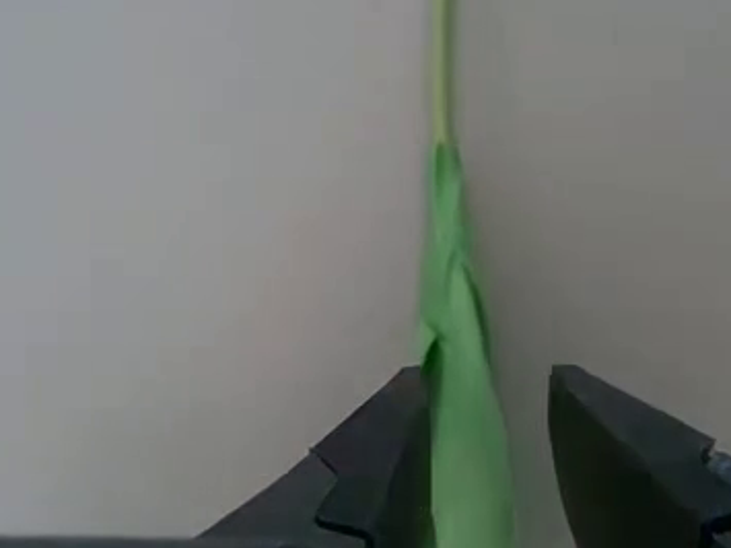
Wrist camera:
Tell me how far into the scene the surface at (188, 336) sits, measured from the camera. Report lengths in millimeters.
It's 136 millimeters away.
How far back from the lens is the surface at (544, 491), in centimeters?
Somewhere near 13.1 centimeters.
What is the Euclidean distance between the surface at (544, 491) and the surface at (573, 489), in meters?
Around 0.045 meters, point to point.
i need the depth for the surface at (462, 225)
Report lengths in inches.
Maybe 5.3 inches.
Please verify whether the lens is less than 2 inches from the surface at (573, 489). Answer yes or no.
No.
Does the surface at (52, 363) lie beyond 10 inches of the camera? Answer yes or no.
No.
